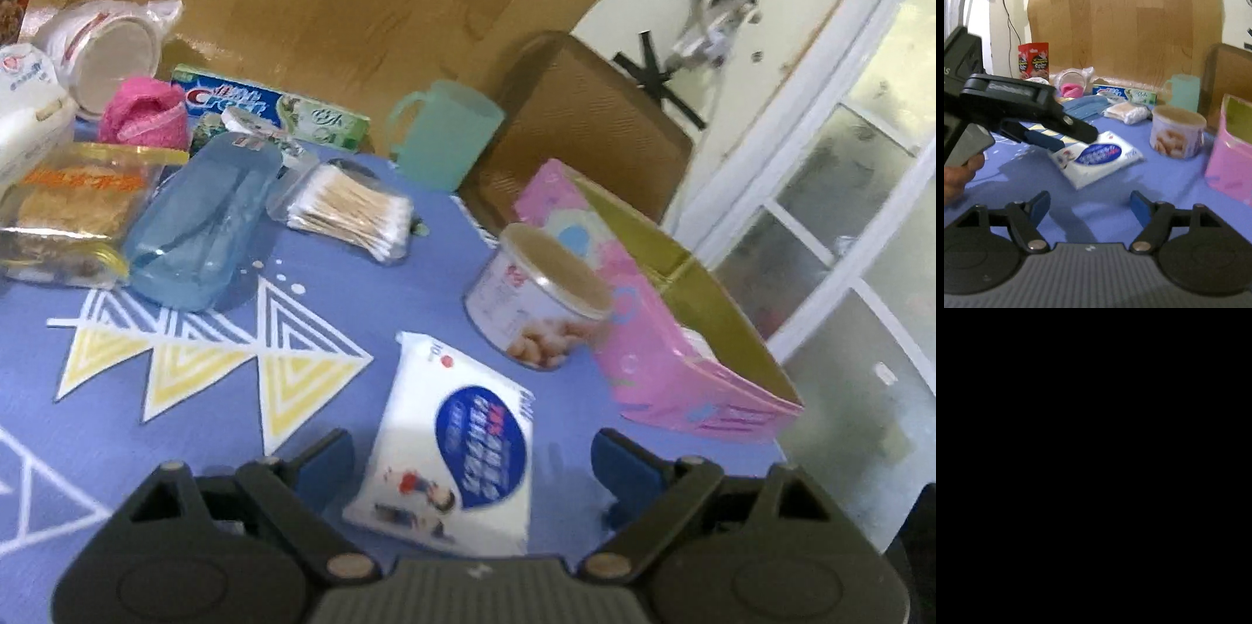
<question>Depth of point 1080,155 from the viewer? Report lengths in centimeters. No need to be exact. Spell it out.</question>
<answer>twenty-two centimetres</answer>
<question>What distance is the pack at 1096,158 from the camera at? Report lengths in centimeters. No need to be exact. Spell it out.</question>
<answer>twenty-one centimetres</answer>
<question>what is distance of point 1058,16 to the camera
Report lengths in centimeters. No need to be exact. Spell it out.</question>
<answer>fifty-two centimetres</answer>
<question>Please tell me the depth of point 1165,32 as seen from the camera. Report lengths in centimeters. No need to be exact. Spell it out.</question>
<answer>forty centimetres</answer>
